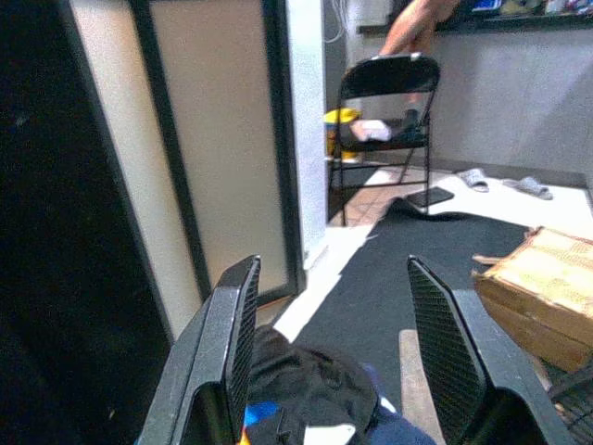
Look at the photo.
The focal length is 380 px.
Of the point at (109, 171) and the point at (221, 21), which lies nearer to the camera?
Answer: the point at (109, 171)
quick check: the point at (275, 135) or the point at (161, 206) closer to cam?
Answer: the point at (161, 206)
Answer this for the image: the point at (182, 428) closer to the camera than the point at (314, 43)? Reply YES or NO.
Answer: YES
